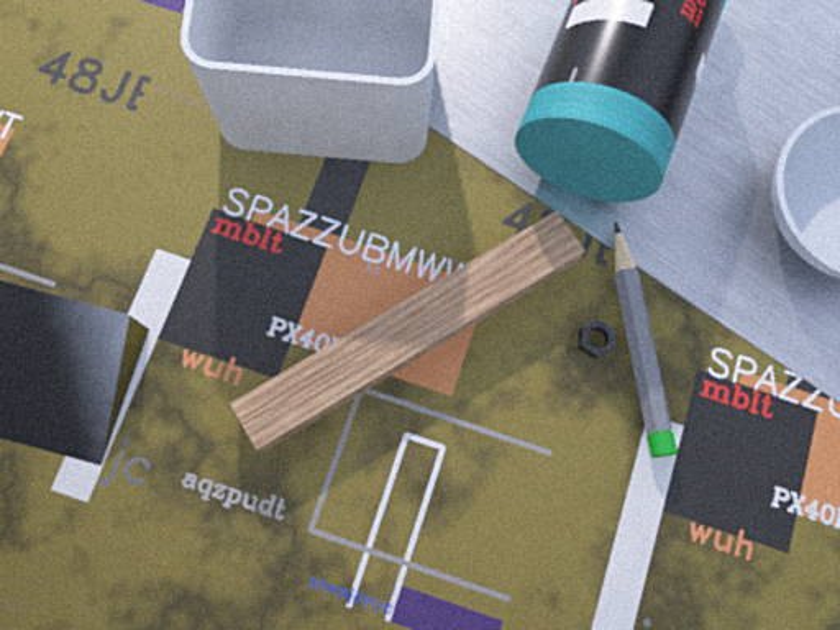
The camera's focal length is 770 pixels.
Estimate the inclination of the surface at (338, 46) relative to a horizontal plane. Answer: 0 degrees
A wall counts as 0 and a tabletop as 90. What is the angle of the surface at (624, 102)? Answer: 85 degrees
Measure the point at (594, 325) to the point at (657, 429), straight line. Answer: 5 centimeters
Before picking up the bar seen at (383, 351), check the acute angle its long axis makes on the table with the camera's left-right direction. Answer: 32 degrees
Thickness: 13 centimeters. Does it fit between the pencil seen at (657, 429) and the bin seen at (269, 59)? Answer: no
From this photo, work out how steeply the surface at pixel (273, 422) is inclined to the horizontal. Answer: 0 degrees
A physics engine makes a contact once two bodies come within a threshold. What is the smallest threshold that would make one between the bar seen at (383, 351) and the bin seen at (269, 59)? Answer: 5 centimeters
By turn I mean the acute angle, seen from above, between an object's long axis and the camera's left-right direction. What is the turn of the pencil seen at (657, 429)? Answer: 82 degrees
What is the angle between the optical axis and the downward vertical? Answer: 13 degrees
